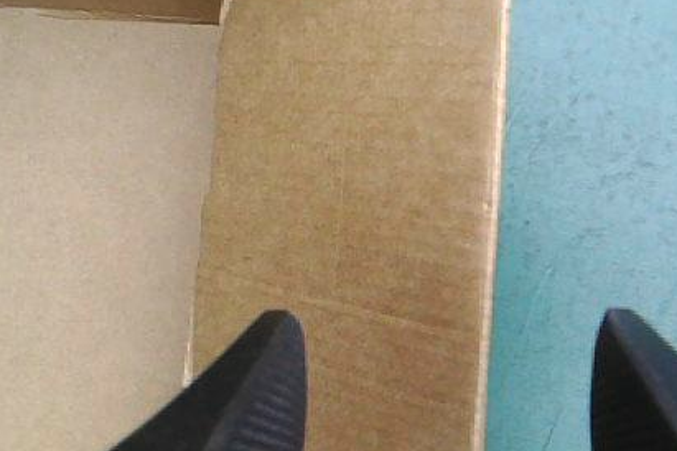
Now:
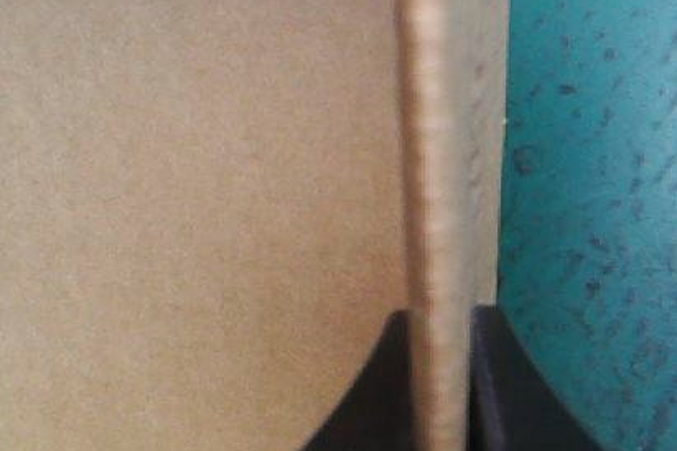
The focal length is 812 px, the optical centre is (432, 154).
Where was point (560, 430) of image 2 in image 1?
on the gripper
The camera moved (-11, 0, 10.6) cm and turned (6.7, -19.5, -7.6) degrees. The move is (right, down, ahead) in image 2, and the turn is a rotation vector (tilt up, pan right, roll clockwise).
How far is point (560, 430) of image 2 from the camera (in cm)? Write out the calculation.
Match in image 1: it moves with the camera, so can't triangulate
Depth ≈ 8.5 cm
